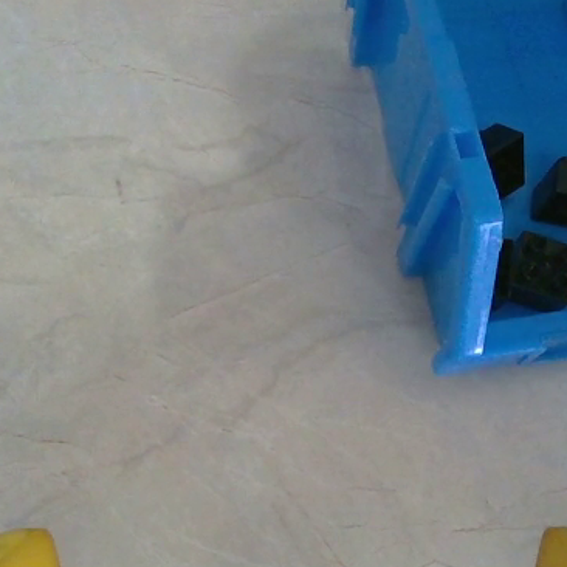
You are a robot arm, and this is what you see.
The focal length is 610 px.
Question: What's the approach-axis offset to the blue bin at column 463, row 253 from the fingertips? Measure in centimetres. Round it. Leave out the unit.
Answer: 15

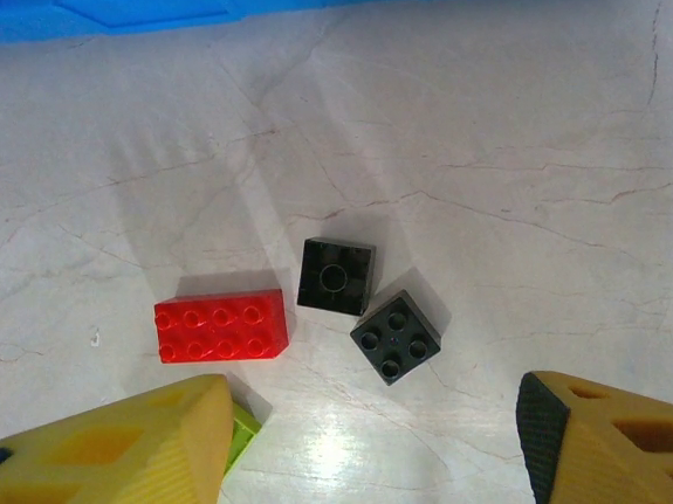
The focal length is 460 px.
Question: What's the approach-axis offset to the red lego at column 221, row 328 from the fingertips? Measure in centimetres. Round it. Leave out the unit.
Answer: 11

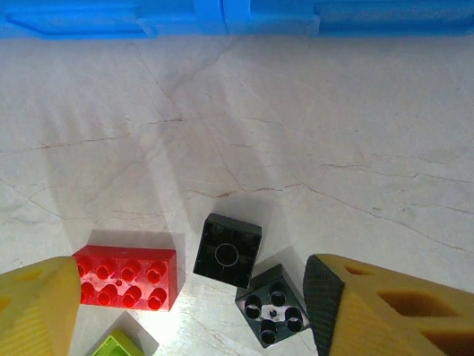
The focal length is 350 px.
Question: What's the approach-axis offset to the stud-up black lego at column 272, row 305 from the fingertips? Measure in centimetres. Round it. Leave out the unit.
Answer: 7

